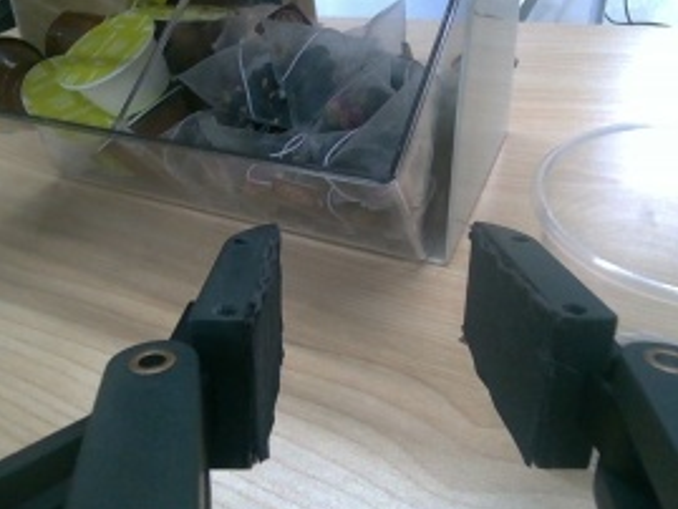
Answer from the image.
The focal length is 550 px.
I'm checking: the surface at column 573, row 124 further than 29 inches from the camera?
No.
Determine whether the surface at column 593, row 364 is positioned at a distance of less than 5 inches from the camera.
Yes.
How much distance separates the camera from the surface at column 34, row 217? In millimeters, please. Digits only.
323
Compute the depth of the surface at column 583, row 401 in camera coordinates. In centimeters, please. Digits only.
7.6
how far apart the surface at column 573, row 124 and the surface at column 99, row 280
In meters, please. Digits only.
0.284
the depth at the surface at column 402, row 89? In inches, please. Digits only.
8.4
